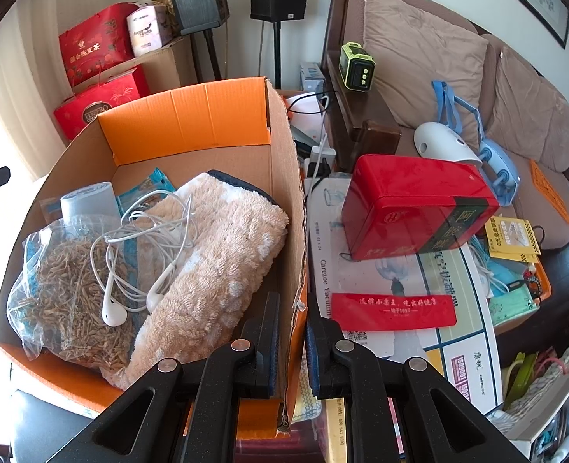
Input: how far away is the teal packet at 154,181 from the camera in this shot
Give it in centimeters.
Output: 26.1
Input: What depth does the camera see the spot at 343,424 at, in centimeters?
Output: 18.5
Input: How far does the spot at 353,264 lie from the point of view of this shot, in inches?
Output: 11.8
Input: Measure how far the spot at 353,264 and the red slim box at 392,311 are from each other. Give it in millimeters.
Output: 79
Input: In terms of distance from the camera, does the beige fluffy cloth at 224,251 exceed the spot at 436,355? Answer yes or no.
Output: No
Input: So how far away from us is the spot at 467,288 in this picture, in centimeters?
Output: 27.4
